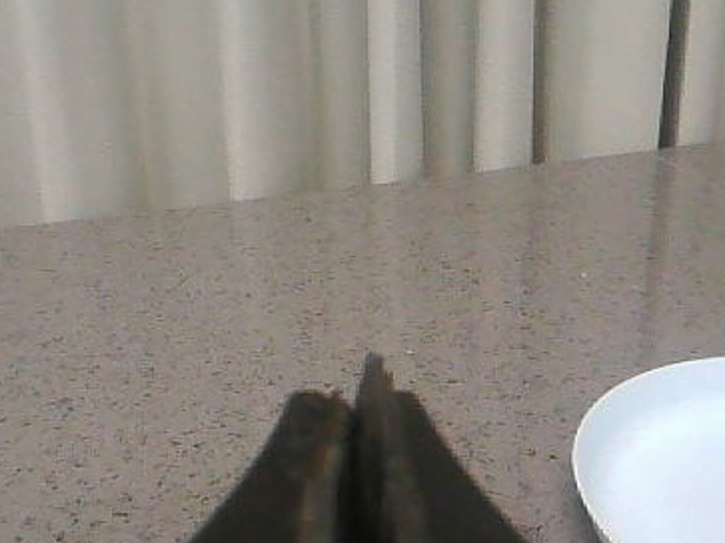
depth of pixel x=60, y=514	393 millimeters
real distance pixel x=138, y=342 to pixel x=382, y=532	446 millimeters
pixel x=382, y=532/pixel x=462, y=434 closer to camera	Pixel x=382, y=532
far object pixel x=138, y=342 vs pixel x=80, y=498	Pixel x=138, y=342
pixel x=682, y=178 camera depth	730 millimeters
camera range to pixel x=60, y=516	392 millimeters
